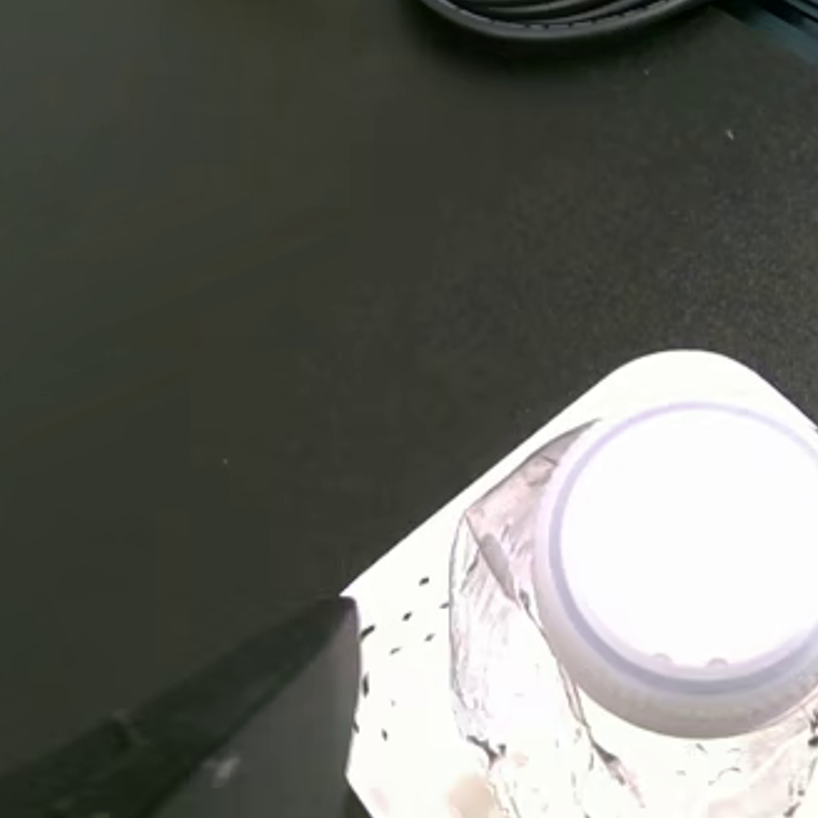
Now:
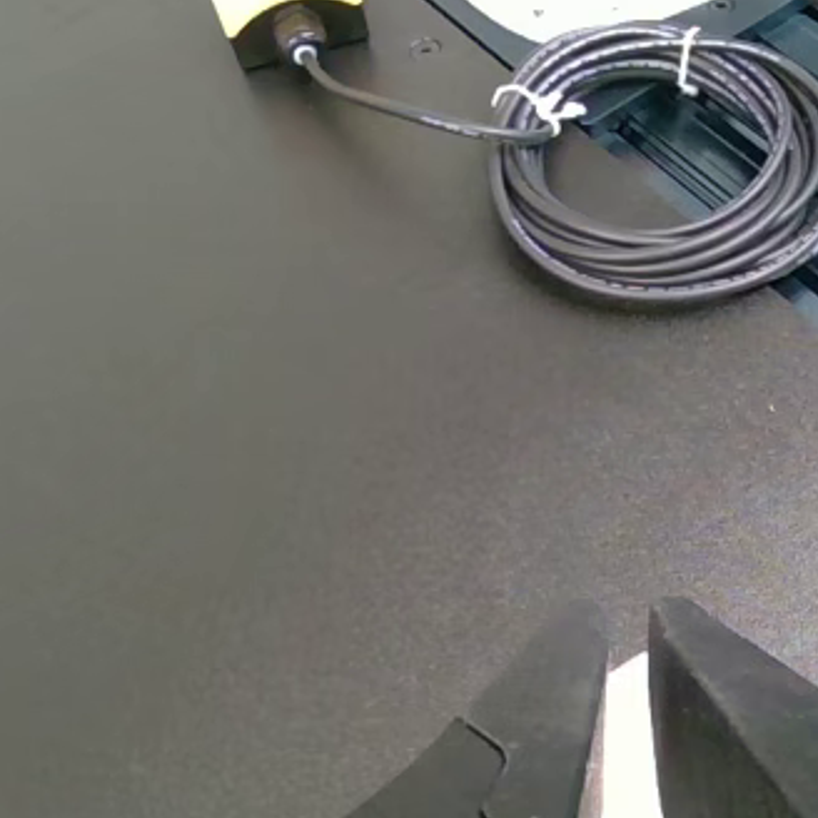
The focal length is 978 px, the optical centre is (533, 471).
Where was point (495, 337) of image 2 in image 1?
[411, 112]
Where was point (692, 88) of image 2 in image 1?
out of view
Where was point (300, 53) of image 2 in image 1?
out of view
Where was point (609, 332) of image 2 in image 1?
[538, 86]
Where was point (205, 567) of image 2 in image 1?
[120, 402]
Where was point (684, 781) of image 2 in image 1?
on the gripper
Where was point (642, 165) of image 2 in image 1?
out of view
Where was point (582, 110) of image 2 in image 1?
out of view
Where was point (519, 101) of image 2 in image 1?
out of view
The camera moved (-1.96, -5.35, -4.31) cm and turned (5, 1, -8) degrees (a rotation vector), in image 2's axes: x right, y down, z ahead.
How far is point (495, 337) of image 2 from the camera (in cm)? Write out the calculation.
In image 1: (411, 112)
Lens distortion: small
Corrected for the turn = (411, 112) rotated by (-5, -1, 8) degrees = (441, 191)
Disparity in y = 191 - 337 = -146 px
Pixels from centre = 191 - 471 = -280 px
Depth = (focal length * move down - pixels from centre * move ahead) / disparity = (978 * (-5.35) - (-280) * (-4.31)) / (-146) = (-5232.3 - 1206.8) / (-146) = -6439.1 / (-146) = 44.1 cm
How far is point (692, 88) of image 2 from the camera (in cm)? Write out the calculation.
In image 1: out of view, so can't triangulate
Depth ≈ 49.6 cm
